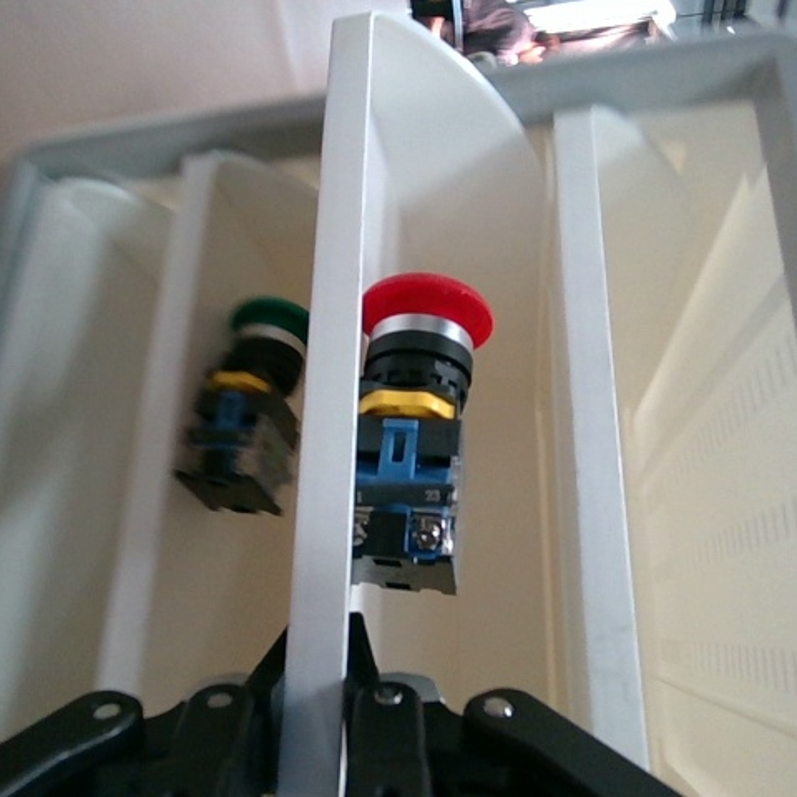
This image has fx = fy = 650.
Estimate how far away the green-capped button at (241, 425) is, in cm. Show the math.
Physical span ~ 7.9 cm
Edges: (228, 509), (263, 298)
Span in pixels = sqrt((263 - 228)**2 + (509 - 298)**2) = 214 px
Depth = focal length * physical span / span in pixels = 650 * 7.9 / 214 = 24.0 cm
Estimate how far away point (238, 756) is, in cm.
9.7
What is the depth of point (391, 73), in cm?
19.8
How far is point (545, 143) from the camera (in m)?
0.219
